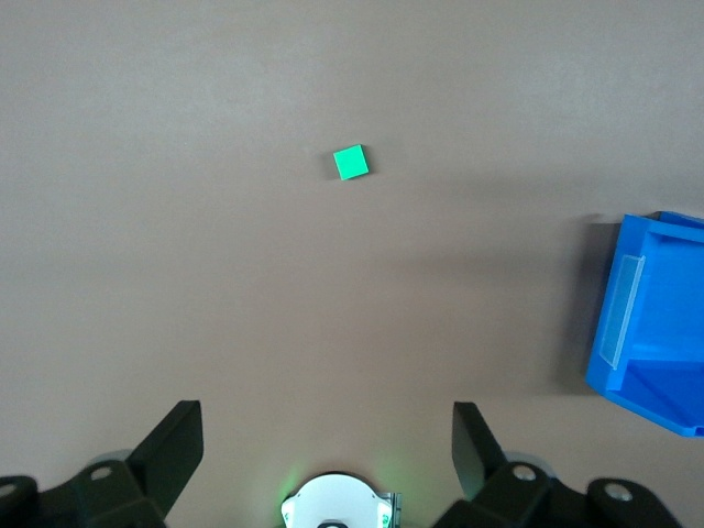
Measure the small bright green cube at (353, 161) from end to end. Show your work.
Physical span ~ 3.5 cm
Edges: (337, 167), (364, 158)
Apparent span = sqrt((364 - 337)**2 + (167 - 158)**2) = 28 px
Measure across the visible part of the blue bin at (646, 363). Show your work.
Physical span ~ 25.0 cm
Edges: (645, 218), (645, 417)
Apparent span = 417 - 218 = 199 px
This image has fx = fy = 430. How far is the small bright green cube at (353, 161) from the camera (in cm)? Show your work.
Depth = focal length * physical span / apparent span = 430 * 3.5 / 28 = 53.8 cm
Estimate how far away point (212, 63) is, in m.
0.524
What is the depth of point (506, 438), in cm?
67.4
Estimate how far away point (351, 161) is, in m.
0.523
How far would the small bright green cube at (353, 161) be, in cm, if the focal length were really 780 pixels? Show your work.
Depth = focal length * physical span / apparent span = 780 * 3.5 / 28 = 97.5 cm
